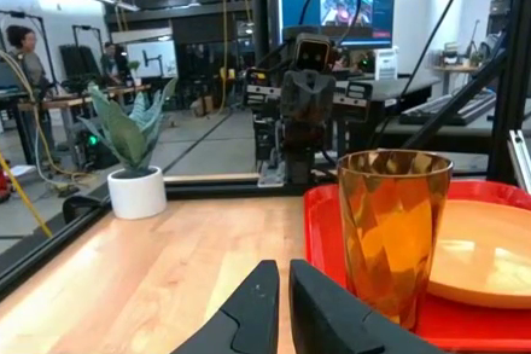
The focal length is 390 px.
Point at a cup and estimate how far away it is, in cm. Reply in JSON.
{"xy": [394, 180], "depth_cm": 28.9}
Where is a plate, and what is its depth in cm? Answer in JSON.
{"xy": [517, 261], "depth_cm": 44.8}
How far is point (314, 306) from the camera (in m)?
0.08
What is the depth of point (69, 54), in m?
4.97
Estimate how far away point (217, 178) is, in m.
0.86
